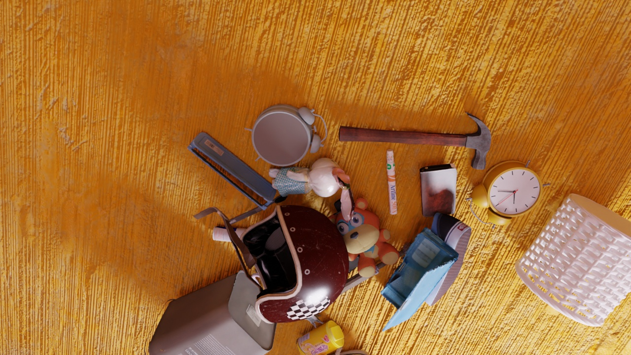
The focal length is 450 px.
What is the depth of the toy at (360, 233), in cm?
97.1
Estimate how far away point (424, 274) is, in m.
0.907
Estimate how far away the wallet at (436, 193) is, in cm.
93.9
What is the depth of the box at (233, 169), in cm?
95.5
